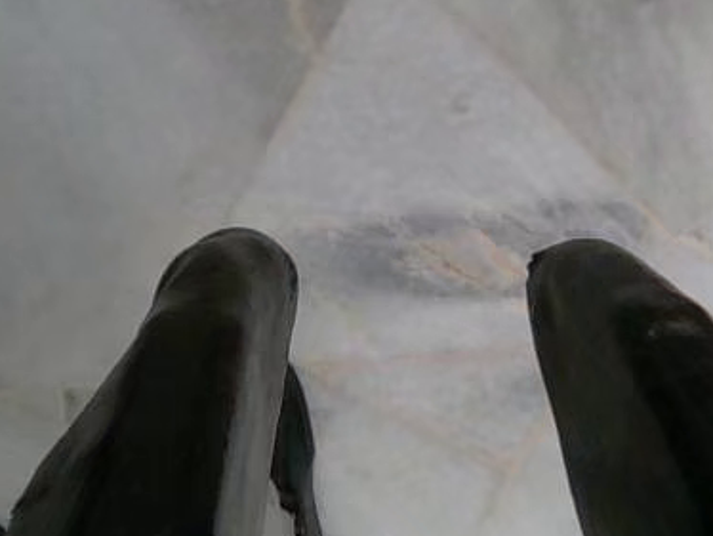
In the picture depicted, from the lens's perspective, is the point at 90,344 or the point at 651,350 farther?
the point at 90,344

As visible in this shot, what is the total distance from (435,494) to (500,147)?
0.299 meters

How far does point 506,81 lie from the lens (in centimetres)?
65.2

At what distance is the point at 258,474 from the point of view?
0.272ft

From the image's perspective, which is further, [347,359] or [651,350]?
[347,359]

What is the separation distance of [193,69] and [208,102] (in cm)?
3.2

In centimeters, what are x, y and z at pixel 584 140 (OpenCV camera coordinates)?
(19.5, -11.0, 65.0)

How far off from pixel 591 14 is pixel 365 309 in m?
0.322

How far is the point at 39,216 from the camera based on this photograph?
0.677m

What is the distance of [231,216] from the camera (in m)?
0.665

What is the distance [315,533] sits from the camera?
2.153 ft

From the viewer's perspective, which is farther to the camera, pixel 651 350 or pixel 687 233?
pixel 687 233

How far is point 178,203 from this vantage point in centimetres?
66.8

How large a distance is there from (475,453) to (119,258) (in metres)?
0.346

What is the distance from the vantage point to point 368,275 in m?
0.658

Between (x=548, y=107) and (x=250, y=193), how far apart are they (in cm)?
26.6

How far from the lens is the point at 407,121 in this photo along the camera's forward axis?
0.656m

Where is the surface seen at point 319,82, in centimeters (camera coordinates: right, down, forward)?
(-3.3, -16.0, 66.0)

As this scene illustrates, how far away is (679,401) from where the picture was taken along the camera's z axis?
0.210ft

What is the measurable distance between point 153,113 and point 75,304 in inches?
6.99

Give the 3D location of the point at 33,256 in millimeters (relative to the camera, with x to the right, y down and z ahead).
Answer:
(-280, -10, 678)
